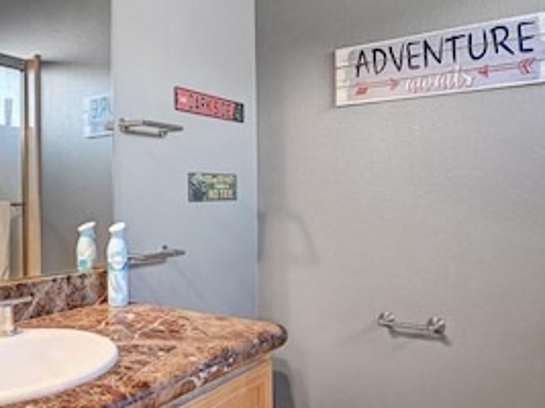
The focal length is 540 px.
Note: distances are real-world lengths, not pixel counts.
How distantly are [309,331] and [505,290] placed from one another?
699 millimetres

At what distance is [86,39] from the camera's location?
1543mm

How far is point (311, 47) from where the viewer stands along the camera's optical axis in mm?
2275

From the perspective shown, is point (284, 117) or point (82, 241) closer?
point (82, 241)

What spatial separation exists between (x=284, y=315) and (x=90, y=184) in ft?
3.63

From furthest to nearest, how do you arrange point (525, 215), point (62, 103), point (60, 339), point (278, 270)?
1. point (278, 270)
2. point (525, 215)
3. point (62, 103)
4. point (60, 339)

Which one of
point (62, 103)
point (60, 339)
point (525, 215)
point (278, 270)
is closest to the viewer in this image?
point (60, 339)

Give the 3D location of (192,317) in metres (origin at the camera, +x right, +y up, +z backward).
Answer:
(-0.22, -0.30, -1.42)

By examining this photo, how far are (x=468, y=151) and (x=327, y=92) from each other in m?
0.55

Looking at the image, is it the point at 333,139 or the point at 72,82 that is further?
the point at 333,139

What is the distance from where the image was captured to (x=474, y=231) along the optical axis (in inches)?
80.5

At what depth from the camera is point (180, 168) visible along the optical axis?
6.34ft

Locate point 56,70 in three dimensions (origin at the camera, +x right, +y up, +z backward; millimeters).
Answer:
(-622, 386, -1446)

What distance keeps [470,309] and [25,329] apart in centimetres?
150

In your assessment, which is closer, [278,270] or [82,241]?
[82,241]

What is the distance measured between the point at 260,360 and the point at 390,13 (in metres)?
1.43

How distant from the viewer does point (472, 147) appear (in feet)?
6.72

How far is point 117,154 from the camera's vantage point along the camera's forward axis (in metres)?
1.63

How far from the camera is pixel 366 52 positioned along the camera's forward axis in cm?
217

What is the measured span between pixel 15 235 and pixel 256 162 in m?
1.24

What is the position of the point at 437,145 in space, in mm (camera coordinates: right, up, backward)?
(544, 205, -2093)

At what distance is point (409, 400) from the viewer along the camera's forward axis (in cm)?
213

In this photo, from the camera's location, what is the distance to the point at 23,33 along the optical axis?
1359mm
